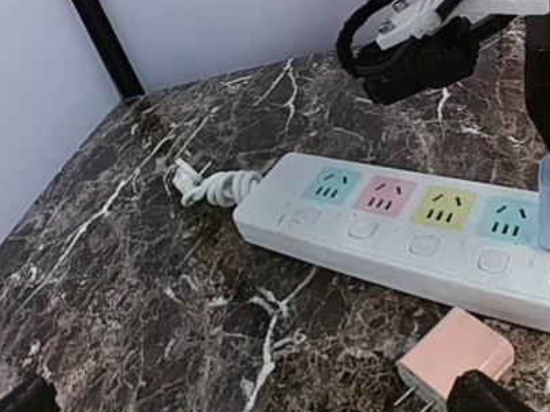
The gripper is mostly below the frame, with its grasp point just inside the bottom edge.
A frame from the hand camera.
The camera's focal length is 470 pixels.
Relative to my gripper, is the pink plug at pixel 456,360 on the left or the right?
Easy: right.
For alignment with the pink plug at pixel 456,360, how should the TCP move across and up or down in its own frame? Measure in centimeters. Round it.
Shift 9 centimeters right and 7 centimeters down.
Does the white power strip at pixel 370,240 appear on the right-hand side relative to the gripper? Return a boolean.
true
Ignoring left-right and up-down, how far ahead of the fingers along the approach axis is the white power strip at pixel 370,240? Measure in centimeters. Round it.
Around 16 centimeters forward.
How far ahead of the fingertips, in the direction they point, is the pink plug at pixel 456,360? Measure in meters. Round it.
The pink plug at pixel 456,360 is 0.07 meters ahead.
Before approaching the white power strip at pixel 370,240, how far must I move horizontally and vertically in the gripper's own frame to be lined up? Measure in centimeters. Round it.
Go 7 centimeters right and 7 centimeters down.
